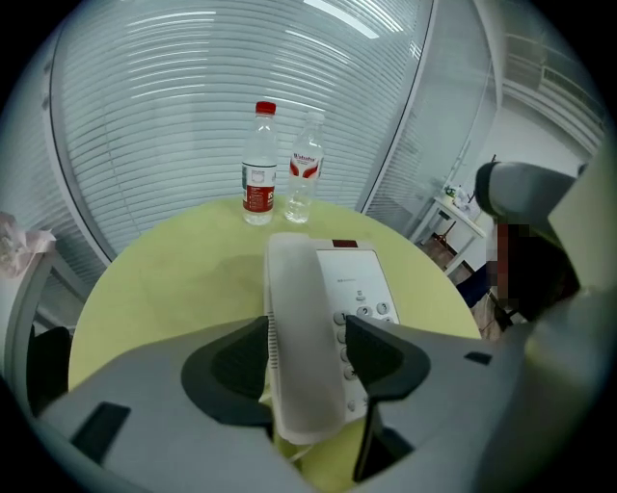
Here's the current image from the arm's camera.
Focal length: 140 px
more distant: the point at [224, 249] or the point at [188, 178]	The point at [188, 178].
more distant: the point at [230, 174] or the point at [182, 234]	The point at [230, 174].
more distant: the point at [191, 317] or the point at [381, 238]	The point at [381, 238].
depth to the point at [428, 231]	176 centimetres.
